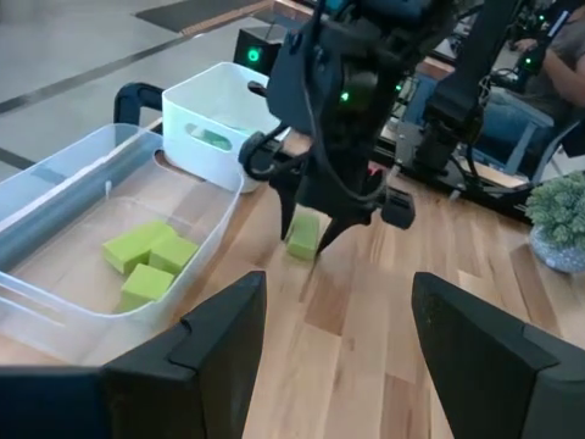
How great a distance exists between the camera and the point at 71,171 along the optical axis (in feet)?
1.134

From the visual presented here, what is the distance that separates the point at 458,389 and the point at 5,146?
2.073 metres

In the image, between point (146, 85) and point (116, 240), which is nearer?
point (116, 240)

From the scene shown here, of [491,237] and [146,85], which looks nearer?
[146,85]

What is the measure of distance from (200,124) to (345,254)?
0.706ft

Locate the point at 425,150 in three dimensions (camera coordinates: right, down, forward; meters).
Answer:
(0.219, -0.113, 0.638)

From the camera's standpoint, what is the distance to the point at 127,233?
357 millimetres

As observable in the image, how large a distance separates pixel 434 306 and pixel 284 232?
13.33 inches

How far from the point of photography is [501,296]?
1.548 ft

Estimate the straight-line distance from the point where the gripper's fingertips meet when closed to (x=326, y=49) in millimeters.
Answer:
213

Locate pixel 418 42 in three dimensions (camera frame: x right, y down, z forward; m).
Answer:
(0.088, -0.124, 0.272)

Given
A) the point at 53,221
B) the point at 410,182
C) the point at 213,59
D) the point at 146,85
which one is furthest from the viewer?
the point at 213,59

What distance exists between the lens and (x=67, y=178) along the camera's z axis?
1.135 ft

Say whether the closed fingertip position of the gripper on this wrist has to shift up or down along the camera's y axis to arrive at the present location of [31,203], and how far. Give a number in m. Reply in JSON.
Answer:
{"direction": "up", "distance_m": 0.033}

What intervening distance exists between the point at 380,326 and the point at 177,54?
3.105 meters

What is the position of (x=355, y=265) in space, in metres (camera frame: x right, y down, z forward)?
(0.071, 0.051, 0.441)

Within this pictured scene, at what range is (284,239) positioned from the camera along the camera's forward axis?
1.427 ft

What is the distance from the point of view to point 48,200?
33.5 centimetres

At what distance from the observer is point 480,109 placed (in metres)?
0.582

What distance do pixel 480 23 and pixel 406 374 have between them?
0.463 m

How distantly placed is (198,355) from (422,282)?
6.1 centimetres

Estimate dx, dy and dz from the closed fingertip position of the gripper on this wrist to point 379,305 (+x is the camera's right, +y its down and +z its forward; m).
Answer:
(0.074, 0.068, 0.293)

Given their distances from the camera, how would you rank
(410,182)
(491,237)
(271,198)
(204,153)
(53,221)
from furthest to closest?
(410,182) → (491,237) → (271,198) → (204,153) → (53,221)

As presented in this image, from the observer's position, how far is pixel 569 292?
52.3cm

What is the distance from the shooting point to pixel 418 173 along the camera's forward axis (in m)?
0.638

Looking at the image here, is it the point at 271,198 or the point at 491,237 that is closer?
the point at 271,198

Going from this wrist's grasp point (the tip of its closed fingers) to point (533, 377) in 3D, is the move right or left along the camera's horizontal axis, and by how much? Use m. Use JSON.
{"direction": "right", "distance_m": 0.022}
